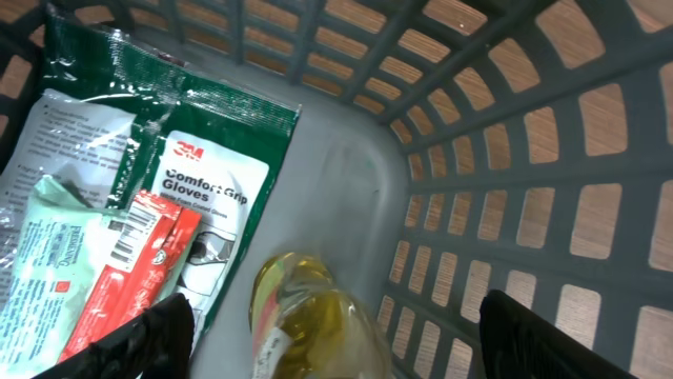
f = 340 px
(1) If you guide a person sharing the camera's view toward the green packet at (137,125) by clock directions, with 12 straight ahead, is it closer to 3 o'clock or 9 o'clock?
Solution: 9 o'clock
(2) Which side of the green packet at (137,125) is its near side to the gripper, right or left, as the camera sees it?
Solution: right
